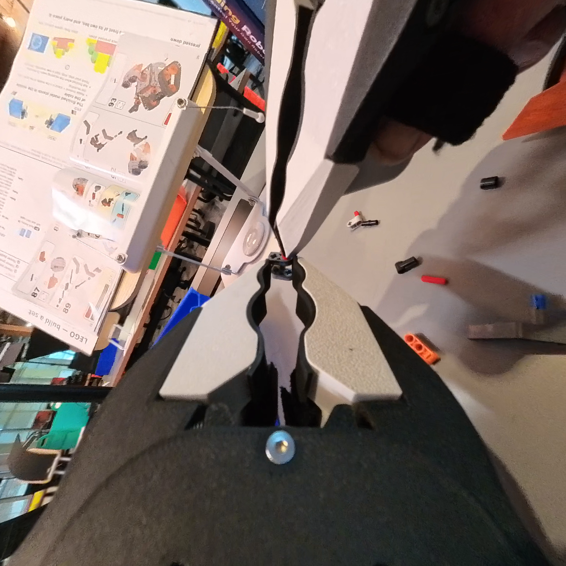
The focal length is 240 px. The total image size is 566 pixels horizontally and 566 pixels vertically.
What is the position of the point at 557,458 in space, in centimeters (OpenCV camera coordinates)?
(12.8, 8.1, 11.0)

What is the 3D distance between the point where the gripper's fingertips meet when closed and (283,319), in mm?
158

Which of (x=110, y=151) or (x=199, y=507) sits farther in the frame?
(x=110, y=151)

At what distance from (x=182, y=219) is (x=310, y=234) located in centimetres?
166.4

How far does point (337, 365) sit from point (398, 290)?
14.8 centimetres

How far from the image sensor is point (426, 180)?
0.204 m

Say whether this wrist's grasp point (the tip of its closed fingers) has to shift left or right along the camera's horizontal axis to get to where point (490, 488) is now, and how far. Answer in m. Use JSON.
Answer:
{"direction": "right", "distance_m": 0.041}

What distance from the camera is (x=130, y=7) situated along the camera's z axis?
30.3 cm

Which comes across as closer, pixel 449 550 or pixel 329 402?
pixel 449 550

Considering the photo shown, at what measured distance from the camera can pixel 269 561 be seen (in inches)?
1.43

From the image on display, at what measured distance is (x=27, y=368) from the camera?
4.821 metres

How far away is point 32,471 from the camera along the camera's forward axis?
2046mm

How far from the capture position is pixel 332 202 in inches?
3.76

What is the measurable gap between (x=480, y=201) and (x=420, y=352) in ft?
0.376

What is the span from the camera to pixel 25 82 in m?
0.328

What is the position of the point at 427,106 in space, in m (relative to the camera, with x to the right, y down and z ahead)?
(0.042, -0.052, 0.070)

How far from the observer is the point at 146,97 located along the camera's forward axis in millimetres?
292

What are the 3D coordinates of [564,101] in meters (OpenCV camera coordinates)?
(0.146, -0.094, 0.123)

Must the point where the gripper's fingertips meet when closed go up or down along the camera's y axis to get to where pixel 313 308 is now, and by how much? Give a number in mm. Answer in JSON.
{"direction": "down", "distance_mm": 25}

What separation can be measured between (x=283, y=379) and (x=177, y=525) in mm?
236

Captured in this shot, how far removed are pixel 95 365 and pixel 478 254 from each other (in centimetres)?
305.6

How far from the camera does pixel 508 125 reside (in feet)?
0.551

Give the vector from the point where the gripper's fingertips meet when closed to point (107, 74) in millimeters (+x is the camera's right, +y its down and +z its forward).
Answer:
(-225, -252, 153)

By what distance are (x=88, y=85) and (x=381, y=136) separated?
1.393 feet

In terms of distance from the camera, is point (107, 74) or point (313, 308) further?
point (107, 74)

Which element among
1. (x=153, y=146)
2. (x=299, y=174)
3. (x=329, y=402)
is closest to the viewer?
(x=329, y=402)

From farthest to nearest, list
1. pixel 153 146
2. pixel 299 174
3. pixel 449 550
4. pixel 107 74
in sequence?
pixel 107 74 > pixel 153 146 > pixel 299 174 > pixel 449 550
